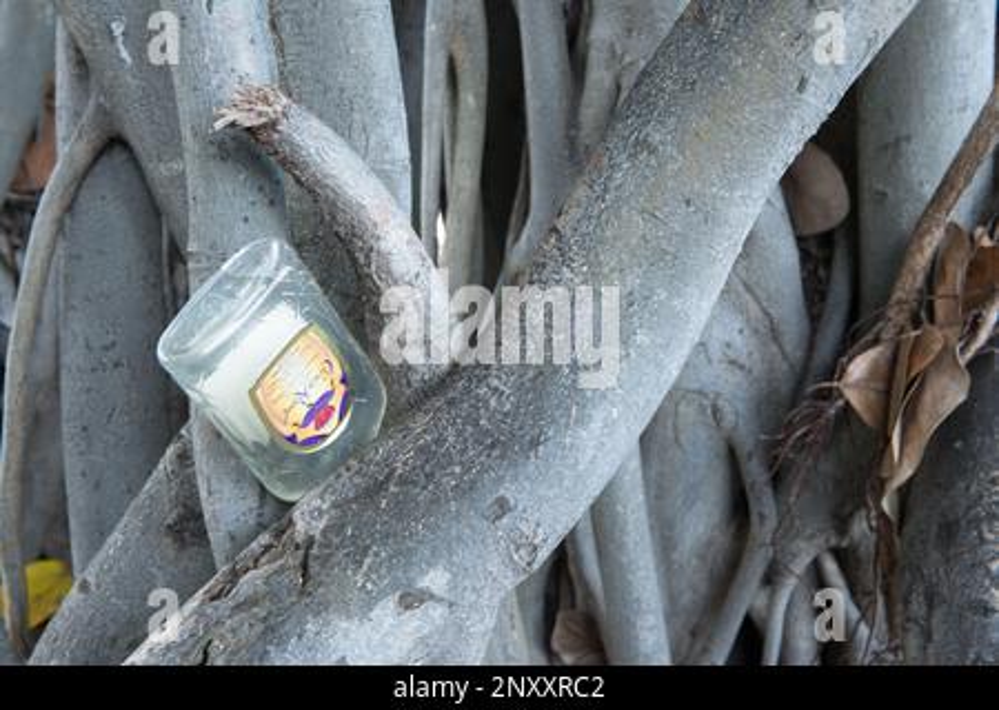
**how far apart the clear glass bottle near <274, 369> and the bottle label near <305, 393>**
around 20 millimeters

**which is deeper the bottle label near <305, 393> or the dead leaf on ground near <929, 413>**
the dead leaf on ground

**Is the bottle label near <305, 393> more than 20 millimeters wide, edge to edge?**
yes

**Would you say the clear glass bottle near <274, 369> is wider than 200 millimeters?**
no

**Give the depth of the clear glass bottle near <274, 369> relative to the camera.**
around 738 millimeters

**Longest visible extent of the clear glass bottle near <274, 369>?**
around 108 millimeters

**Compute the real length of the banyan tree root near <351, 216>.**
around 156 millimeters

